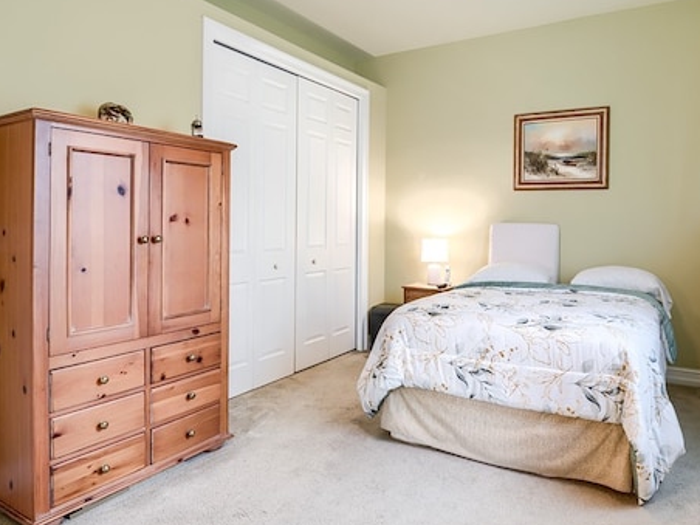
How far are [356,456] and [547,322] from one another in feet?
3.97

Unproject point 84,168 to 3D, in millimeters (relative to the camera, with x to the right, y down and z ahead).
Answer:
(-1089, -398, 2087)

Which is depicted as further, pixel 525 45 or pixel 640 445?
pixel 525 45

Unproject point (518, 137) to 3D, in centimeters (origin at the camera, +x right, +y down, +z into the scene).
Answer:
(152, -114, 422)

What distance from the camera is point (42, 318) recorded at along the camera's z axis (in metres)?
2.01

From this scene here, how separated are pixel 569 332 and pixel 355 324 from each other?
2.67m

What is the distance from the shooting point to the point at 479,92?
4.40 m

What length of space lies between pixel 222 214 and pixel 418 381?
1.37 metres

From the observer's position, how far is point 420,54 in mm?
4708

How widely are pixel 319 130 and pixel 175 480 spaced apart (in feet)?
9.17

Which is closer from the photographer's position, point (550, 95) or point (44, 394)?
point (44, 394)

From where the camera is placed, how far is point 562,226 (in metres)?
4.07

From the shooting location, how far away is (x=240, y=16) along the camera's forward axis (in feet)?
12.2

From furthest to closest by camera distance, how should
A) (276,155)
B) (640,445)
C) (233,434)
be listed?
(276,155), (233,434), (640,445)

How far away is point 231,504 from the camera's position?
2231 mm

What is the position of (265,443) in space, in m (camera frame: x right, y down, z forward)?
(-0.45, 0.98, 2.81)

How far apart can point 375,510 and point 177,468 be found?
103 centimetres

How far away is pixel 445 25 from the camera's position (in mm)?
4099

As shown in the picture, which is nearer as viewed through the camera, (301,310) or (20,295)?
(20,295)

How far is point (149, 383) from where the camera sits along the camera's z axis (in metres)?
2.39

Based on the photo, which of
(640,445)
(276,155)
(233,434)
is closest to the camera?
(640,445)

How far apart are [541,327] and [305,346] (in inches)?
87.5

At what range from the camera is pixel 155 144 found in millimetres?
2308
